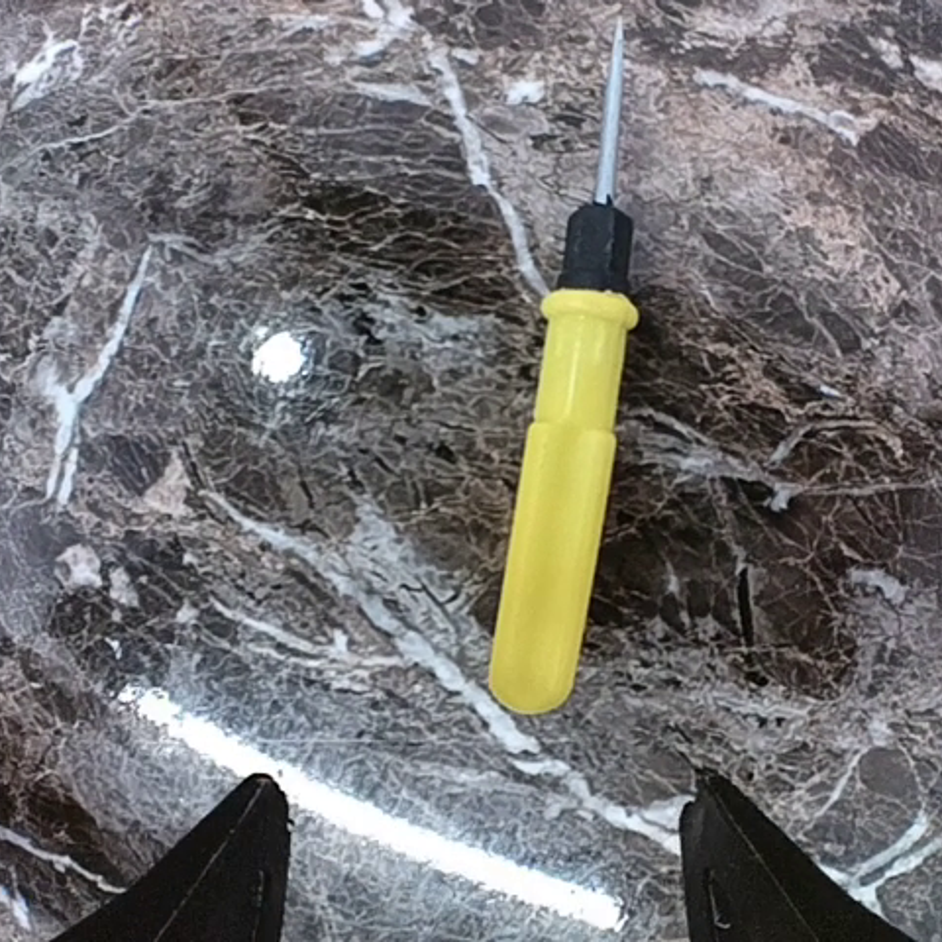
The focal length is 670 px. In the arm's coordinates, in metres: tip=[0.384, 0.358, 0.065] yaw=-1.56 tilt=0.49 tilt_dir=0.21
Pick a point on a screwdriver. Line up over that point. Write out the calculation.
Screwdriver: at (568, 462)
Spot straight below the gripper: (510, 721)
Error right in the image ≈ 0.012 m
Error up in the image ≈ 0.055 m
Image right, in the arm's axes = (cos(yaw), sin(yaw)) = (cos(-1.56), sin(-1.56)) = (0.011, -1.000)
Image up, in the arm's axes = (-sin(yaw), cos(yaw)) = (1.000, 0.011)
Move = error right × image right + error up × image up = 0.012 × (0.011, -1.000) + 0.055 × (1.000, 0.011) = (0.055, -0.011) m
Goal = tip + move = (0.384, 0.358) + (0.055, -0.011) = (0.439, 0.347) m
Length of the move = √(0.055² + (-0.011)²) = 0.056 m
Already lined up (within 0.02 m)? 0.056 ≥ 0.02, so no
